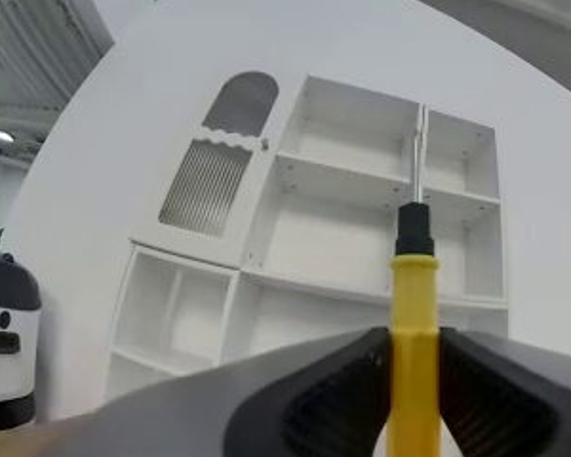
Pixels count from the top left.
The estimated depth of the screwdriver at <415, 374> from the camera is 9 cm.
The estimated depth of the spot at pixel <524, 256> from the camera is 82 cm.
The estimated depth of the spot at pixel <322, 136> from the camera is 108 cm.
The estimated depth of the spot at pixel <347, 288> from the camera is 67 cm.
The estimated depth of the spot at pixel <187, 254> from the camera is 72 cm.
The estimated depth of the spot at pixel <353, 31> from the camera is 135 cm.
